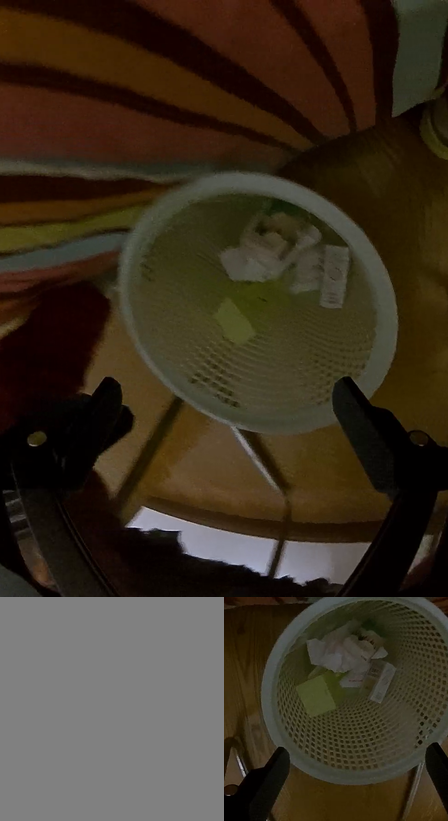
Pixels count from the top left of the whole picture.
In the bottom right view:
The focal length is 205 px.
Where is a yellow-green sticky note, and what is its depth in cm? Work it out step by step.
Position in the image: (315, 694)
Opposite edges: (314, 677), (329, 710)
Size in the image = sqrt((329 - 314)^2 + (710 - 677)^2) = 36 px
Actual size ≈ 5.4 cm
Distance from the camera = focal length * actual size / size in the image = 205 * 5.4 / 36 = 30.8 cm
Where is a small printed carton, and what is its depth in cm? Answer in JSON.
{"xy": [382, 680], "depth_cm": 37.7}
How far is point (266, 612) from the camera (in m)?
0.355
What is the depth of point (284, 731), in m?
0.212
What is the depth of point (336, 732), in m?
0.323
